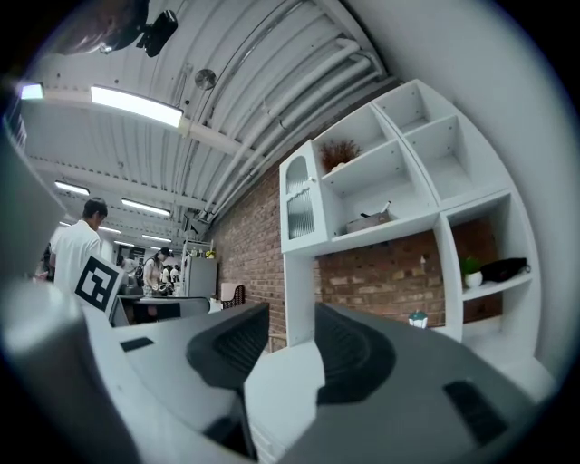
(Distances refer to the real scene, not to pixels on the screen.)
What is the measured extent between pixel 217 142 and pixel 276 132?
829 millimetres

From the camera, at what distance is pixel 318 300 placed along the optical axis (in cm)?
85.6

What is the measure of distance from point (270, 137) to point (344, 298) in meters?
1.61

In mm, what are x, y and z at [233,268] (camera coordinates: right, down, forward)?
(-848, 535, 1955)

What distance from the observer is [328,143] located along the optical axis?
742mm

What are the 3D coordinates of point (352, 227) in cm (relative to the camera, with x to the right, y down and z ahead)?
(28.3, -2.4, 57.5)

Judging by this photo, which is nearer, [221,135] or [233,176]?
[221,135]

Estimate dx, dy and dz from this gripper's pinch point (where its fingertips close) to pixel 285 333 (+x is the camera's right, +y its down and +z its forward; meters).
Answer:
(-0.029, 0.790, 0.890)

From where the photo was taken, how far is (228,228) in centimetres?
245.3

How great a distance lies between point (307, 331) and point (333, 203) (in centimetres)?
73.3

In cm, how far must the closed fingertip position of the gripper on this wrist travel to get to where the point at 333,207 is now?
62.5

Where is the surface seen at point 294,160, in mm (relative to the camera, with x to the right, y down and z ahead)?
(31, -475, 832)

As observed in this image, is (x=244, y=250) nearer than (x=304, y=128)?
No

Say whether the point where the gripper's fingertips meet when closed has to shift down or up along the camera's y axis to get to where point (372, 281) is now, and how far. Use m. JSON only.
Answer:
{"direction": "down", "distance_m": 0.204}

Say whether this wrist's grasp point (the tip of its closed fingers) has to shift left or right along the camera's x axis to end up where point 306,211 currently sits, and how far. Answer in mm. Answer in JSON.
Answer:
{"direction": "right", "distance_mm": 93}

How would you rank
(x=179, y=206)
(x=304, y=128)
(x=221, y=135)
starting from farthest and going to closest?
(x=179, y=206) → (x=221, y=135) → (x=304, y=128)

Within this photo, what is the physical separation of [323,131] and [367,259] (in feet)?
4.06

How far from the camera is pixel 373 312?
0.60 m

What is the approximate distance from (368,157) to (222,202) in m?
2.50

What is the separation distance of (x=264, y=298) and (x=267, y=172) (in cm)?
157.0

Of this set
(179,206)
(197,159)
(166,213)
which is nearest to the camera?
(197,159)

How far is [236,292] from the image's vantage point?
152.0 cm

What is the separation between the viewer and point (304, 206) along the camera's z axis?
688 mm

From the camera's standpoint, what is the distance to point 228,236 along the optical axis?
2.38 m

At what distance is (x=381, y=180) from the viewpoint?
2.063 feet

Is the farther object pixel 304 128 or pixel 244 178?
pixel 244 178

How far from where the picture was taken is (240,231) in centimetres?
200.3
